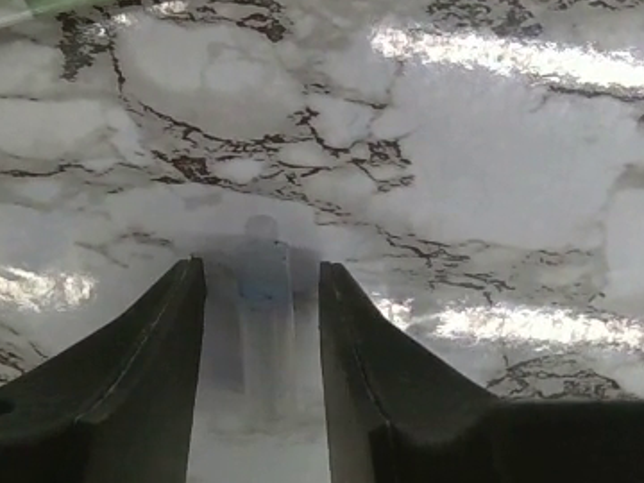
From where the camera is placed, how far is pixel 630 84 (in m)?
0.156

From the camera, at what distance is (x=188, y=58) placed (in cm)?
14.0

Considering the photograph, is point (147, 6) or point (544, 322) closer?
point (147, 6)

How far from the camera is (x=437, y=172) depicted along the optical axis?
0.154m

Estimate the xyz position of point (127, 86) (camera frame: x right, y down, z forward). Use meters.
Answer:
(-0.040, -0.032, 0.140)

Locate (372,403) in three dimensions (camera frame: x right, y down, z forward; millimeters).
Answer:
(5, 17, 78)

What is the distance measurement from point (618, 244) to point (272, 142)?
3.30 inches

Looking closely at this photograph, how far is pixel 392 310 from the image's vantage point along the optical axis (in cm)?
16.2

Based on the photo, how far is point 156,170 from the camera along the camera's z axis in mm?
145

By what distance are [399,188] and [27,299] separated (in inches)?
3.30

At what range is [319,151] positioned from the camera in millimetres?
149

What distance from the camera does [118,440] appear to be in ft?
0.278

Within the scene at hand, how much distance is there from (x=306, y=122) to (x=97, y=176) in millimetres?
45

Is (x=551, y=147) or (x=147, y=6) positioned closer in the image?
(x=147, y=6)

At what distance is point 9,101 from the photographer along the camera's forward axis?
13.7cm

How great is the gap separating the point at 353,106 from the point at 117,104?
4.9 centimetres

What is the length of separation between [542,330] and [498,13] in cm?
7.4

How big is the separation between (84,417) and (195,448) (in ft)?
0.312

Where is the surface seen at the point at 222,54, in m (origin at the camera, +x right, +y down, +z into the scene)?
(-0.020, -0.038, 0.141)

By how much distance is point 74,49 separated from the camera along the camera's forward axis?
0.447 feet

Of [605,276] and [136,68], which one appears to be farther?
[605,276]
